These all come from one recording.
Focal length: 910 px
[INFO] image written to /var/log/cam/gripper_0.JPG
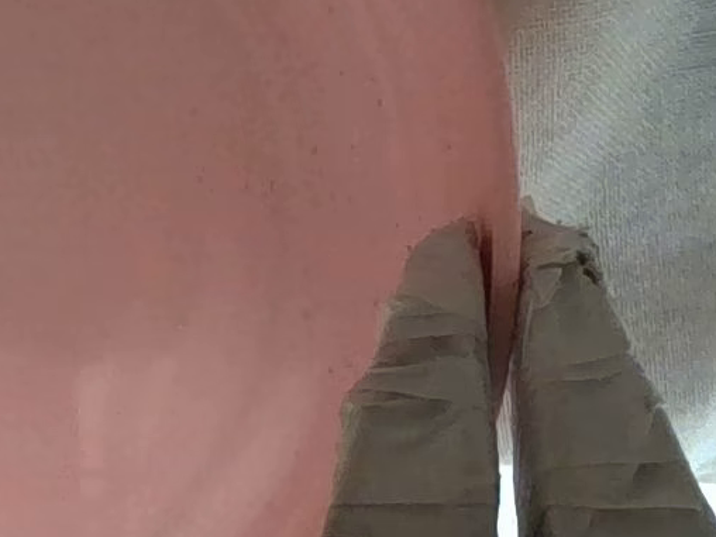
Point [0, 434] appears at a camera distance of 192 mm.
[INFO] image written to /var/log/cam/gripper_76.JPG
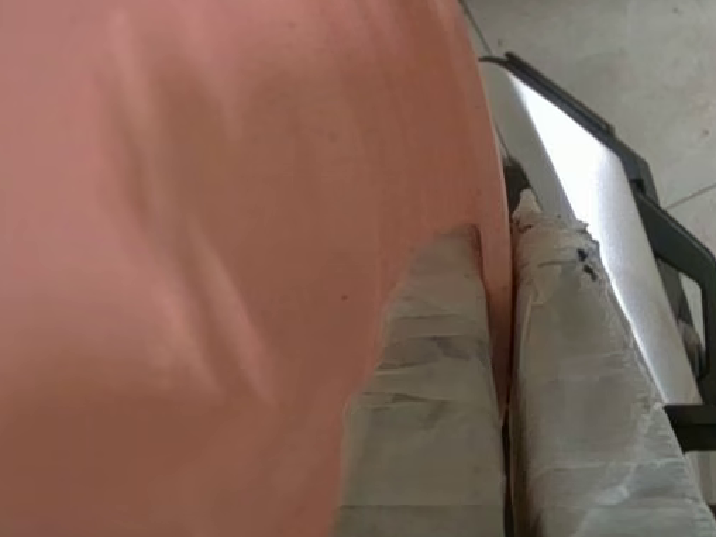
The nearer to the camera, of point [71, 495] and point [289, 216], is point [289, 216].
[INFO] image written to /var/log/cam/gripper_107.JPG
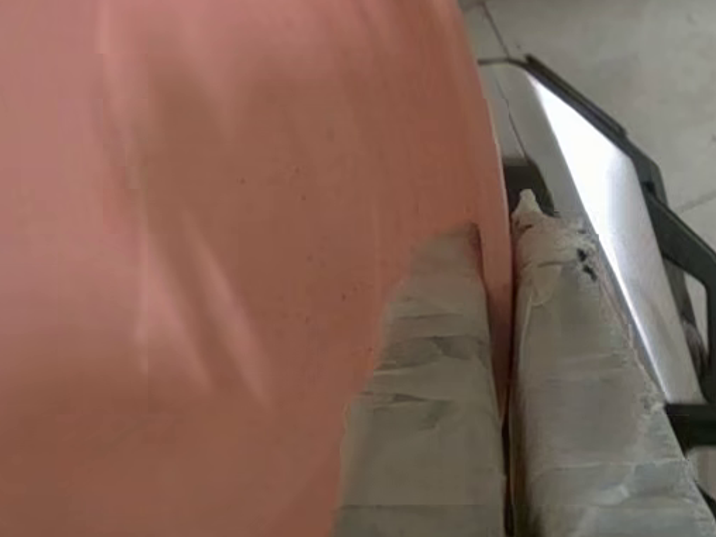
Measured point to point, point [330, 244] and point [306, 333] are 19 mm apart.
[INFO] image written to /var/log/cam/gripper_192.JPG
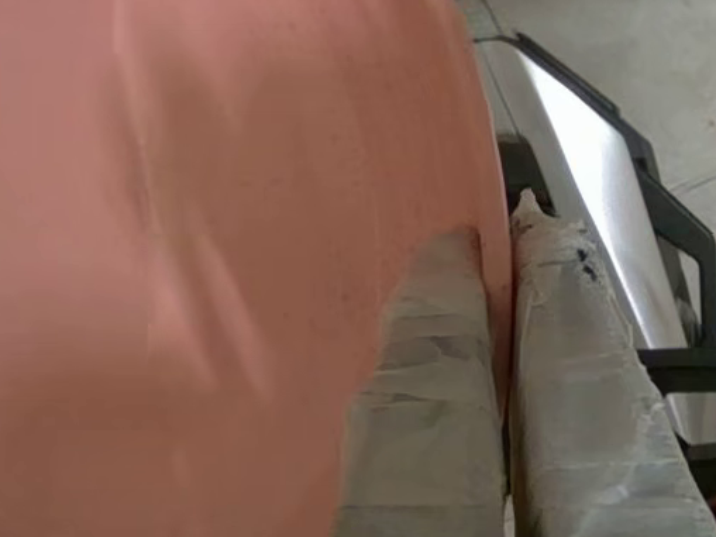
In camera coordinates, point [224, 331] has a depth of 184 mm.
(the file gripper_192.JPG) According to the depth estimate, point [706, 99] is 1009 mm from the camera.
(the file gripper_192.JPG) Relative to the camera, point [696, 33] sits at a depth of 999 mm.
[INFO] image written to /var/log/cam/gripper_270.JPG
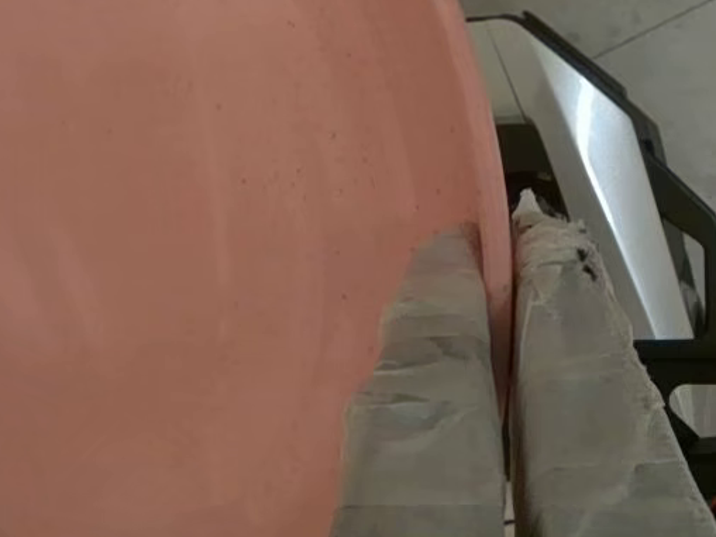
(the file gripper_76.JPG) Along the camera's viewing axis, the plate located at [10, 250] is 196 mm out.
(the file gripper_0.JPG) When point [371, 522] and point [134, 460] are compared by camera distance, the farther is point [134, 460].
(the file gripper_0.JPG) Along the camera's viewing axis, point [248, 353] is 175 mm out.
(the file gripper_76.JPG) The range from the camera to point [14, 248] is 196 mm.
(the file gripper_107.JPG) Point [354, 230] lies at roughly 163 mm from the camera.
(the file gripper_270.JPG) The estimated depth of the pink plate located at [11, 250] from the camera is 196 mm.
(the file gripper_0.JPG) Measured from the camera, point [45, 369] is 189 mm away.
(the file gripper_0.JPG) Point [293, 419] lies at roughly 170 mm from the camera.
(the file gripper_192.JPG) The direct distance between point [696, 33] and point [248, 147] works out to 950 mm.
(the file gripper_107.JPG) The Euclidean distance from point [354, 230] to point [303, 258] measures 14 mm.
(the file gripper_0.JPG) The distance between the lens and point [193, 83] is 167 mm.
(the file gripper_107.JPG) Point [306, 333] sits 174 mm from the camera.
